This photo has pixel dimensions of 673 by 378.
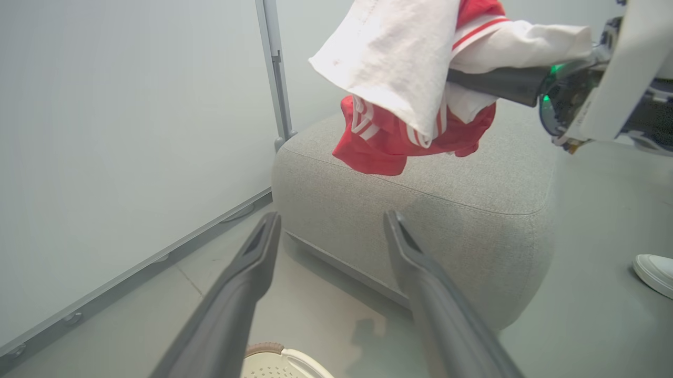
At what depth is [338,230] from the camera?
0.498 m

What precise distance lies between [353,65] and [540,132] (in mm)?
498

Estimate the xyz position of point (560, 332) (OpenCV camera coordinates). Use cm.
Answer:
(44.3, 29.7, 47.7)

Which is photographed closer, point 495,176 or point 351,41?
point 351,41

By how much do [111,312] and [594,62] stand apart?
89.7cm

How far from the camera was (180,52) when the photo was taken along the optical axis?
0.560 meters

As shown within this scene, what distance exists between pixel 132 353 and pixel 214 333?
675mm

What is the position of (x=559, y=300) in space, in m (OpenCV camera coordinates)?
(0.489, 0.259, 0.534)

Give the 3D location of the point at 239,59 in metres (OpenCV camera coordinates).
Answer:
(-0.257, -0.330, 0.680)

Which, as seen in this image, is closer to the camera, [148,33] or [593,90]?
[593,90]

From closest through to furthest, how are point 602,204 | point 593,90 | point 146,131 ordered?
point 593,90 → point 146,131 → point 602,204

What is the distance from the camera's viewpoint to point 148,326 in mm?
551

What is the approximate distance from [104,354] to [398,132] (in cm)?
72.7

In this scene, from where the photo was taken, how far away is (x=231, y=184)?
0.785 m

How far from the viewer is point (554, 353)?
17.66 inches

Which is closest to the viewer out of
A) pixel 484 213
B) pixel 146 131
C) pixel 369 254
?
pixel 484 213

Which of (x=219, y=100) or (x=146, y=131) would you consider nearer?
(x=146, y=131)

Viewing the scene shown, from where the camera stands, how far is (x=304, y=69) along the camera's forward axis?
0.873 meters

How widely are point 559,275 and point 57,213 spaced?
109.1 centimetres

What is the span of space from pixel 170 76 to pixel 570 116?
68.4cm

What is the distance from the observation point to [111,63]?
0.469 metres

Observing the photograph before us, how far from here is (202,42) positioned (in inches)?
23.28

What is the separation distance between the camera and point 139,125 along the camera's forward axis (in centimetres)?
54.1
